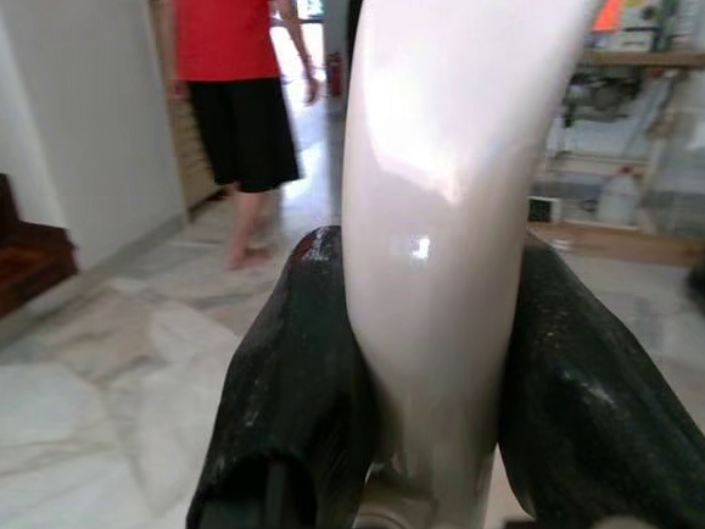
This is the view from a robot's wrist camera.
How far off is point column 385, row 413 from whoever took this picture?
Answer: Approx. 6.3 cm.
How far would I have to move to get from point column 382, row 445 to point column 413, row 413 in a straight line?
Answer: Approx. 0.7 cm.
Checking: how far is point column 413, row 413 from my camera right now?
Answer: Approx. 6.3 cm.
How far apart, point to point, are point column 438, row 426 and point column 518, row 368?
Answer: Approx. 1.2 cm.
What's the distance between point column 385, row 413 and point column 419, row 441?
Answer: Approx. 0.6 cm.
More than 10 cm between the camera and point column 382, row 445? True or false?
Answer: False.
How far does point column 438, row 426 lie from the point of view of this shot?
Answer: Approx. 6.4 cm.
